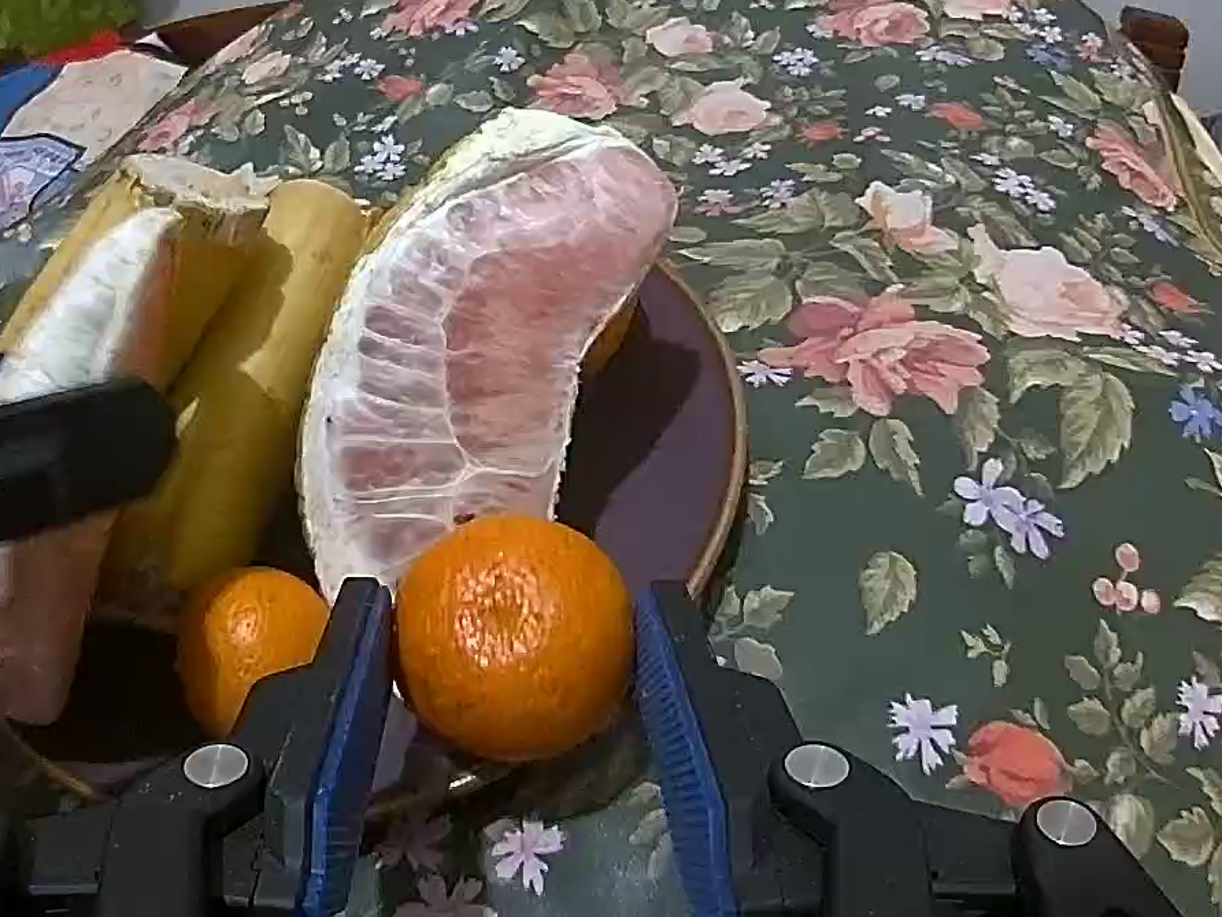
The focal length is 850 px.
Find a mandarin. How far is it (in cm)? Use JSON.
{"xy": [515, 638], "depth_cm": 11.0}
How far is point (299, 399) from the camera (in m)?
0.17
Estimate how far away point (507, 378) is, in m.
0.15
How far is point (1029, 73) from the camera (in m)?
0.34
